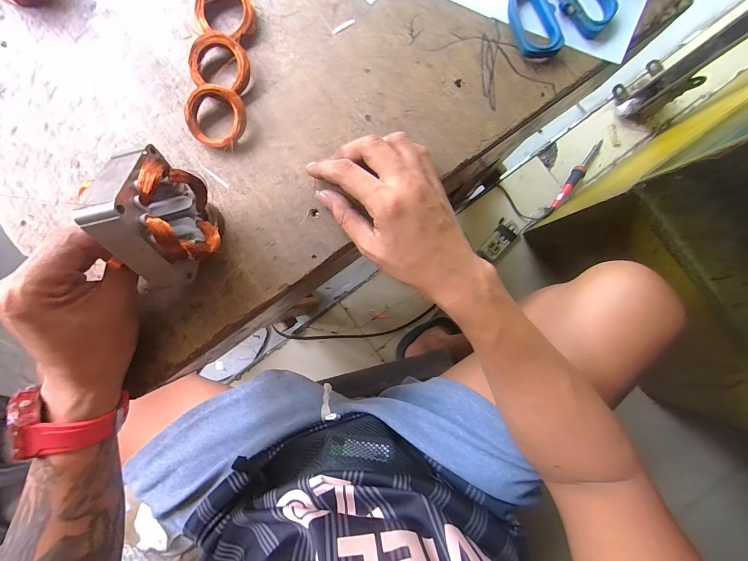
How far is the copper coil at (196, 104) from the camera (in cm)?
27.4
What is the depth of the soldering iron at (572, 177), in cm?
77.8
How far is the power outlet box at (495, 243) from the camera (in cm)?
77.5
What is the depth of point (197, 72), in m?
0.272
